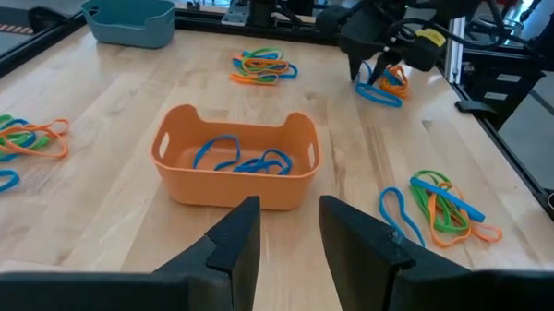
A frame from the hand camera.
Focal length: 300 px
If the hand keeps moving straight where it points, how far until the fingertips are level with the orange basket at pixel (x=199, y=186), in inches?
5.6 inches
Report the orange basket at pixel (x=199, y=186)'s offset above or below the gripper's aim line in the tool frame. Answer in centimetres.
5.5 centimetres down
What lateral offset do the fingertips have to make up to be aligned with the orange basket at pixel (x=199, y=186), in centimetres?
6.4 centimetres to the left
